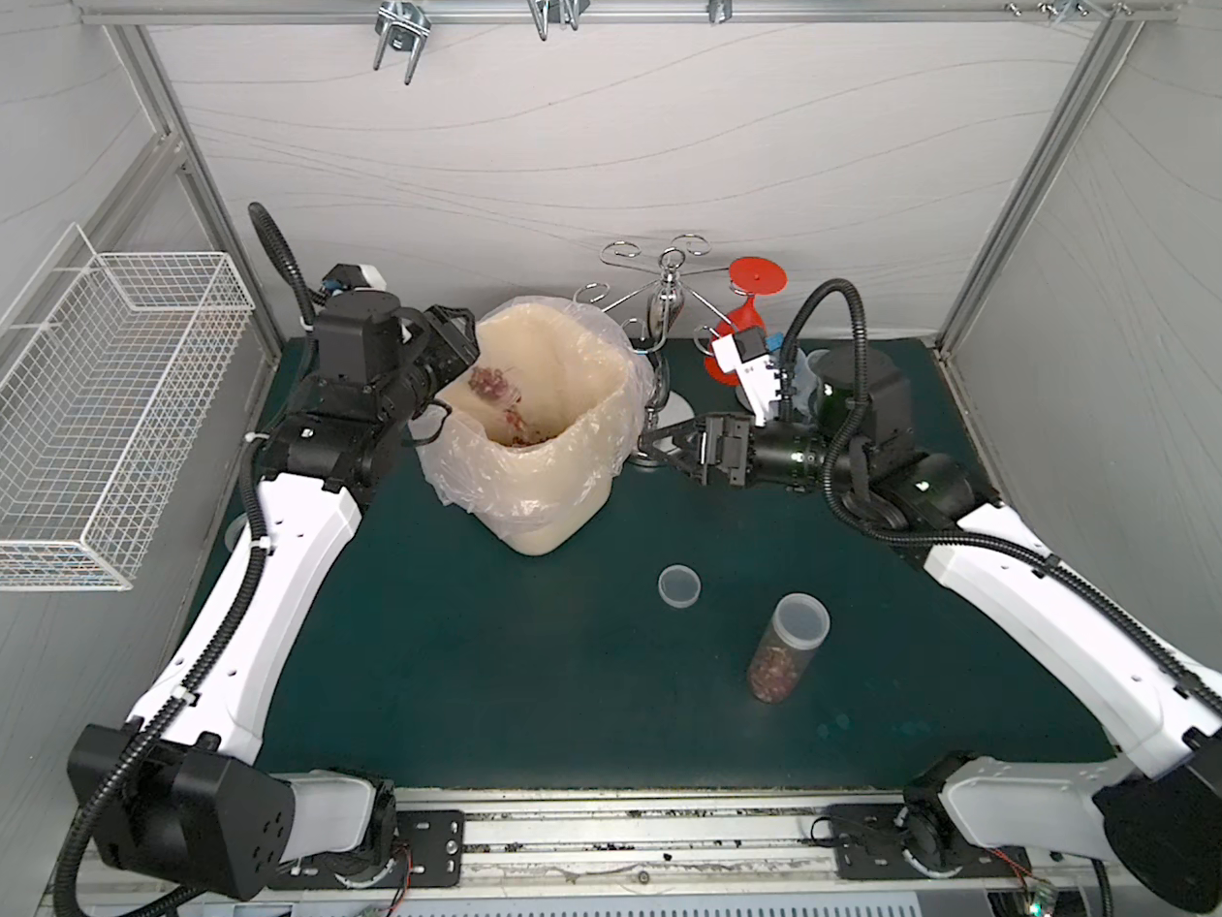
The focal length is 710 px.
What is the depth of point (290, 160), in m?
1.000
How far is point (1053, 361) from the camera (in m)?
0.865
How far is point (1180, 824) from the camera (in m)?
0.411
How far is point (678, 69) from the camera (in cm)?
90.3
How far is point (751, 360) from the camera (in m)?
0.644
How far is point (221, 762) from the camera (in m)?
0.387
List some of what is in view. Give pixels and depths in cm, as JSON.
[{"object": "jar with flowers right side", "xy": [800, 621], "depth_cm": 74.1}, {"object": "clear plastic jar lid", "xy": [678, 586], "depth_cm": 94.7}, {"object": "white wire basket", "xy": [58, 454], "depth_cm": 69.9}, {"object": "aluminium base rail", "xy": [826, 842], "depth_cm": 75.1}, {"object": "aluminium top rail", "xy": [539, 6], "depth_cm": 77.7}]
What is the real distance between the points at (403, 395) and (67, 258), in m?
0.463
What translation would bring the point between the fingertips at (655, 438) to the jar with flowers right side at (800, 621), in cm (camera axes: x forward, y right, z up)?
4.2, 15.6, -19.3
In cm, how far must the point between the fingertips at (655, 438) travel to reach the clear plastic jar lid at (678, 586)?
32.8
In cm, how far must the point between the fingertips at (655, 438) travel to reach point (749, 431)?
10.7
